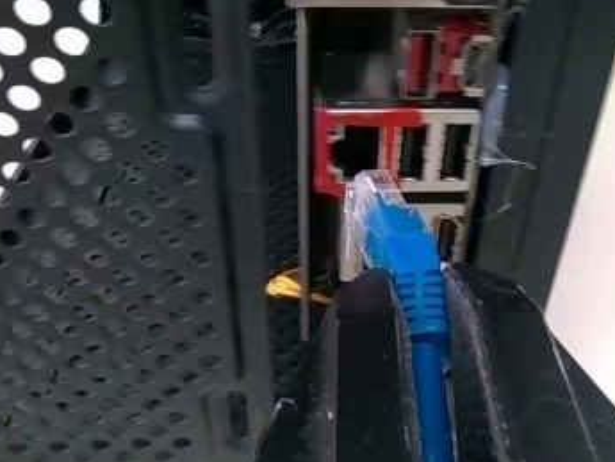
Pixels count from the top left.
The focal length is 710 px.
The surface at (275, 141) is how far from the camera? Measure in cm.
About 14.2 centimetres.
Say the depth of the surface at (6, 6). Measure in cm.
About 11.6 centimetres.
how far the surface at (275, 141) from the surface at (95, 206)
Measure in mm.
About 38 millimetres.
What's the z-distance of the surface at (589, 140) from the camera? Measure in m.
About 0.139 metres.
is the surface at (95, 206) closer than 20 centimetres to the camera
Yes.
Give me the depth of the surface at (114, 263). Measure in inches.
About 6.0 inches.
